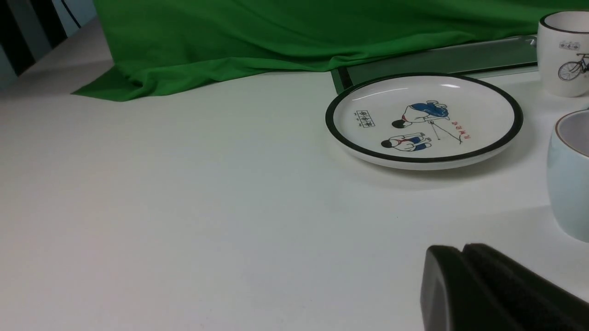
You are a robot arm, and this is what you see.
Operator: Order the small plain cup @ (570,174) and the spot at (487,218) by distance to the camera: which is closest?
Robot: I'd say the small plain cup @ (570,174).
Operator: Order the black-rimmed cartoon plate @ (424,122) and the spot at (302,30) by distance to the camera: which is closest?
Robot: I'd say the black-rimmed cartoon plate @ (424,122).
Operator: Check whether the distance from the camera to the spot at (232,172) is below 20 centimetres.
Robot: No.
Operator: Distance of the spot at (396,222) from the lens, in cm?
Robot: The camera is 33.8 centimetres from the spot at (396,222).
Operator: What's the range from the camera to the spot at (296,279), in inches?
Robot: 12.0 inches from the camera.
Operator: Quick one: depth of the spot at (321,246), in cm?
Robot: Roughly 32.7 centimetres.
